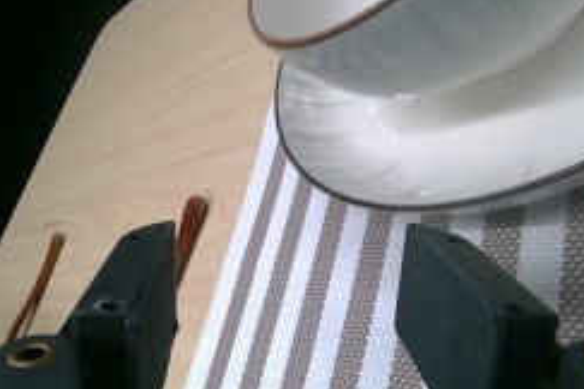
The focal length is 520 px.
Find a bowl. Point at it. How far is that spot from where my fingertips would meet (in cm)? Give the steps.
Where the fingertips would meet: pixel (278, 253), depth ≈ 11.2 cm
Bowl: pixel (397, 13), depth ≈ 11.5 cm
Forward = object depth - fingertip depth = 11.5 - 11.2 = 0.3 cm
Right of the fingertips ≈ 2.7 cm
Down from the fingertips ≈ -5.3 cm
Total distance = √(forward² + right² + down²) = √(0.3² + 2.7² + (-5.3)²) = 6.0 cm
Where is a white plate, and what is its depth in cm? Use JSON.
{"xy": [493, 145], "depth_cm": 15.9}
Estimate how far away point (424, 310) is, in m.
0.091
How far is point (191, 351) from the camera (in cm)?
24.3
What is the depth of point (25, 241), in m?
0.561
